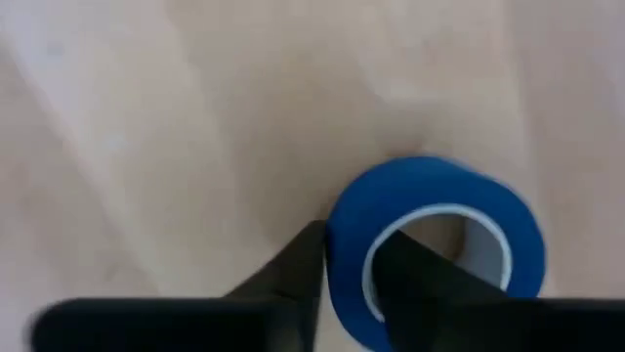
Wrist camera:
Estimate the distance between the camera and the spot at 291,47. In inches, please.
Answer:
~3.7 in.
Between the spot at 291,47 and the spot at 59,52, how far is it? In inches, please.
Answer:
~2.7 in.
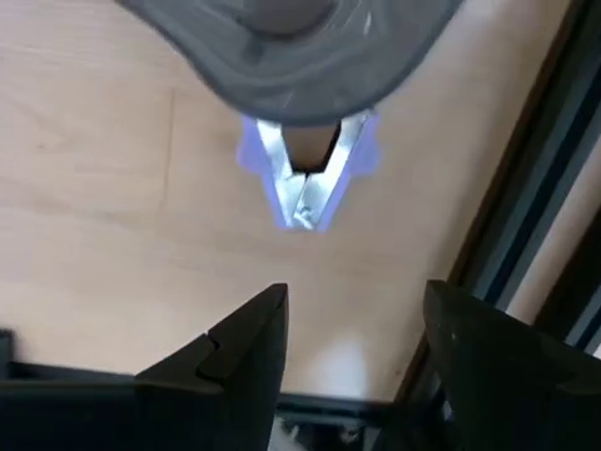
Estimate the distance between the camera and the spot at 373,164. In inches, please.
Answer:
~6.2 in.
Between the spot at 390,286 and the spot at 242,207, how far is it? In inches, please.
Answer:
~3.1 in.
